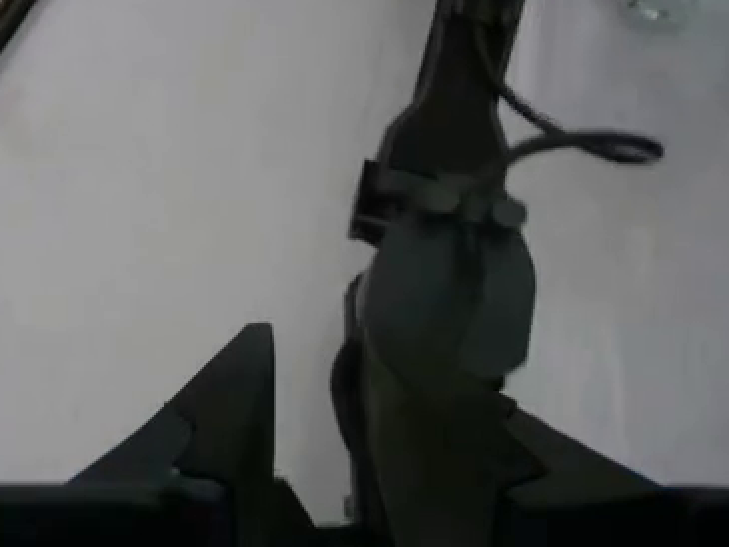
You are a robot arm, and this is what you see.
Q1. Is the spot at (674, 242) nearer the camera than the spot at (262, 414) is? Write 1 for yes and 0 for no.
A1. 0

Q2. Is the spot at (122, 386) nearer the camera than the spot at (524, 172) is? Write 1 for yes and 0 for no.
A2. 1

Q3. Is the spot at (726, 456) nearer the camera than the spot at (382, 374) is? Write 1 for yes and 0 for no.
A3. 0

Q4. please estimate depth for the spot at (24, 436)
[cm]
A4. 40.3

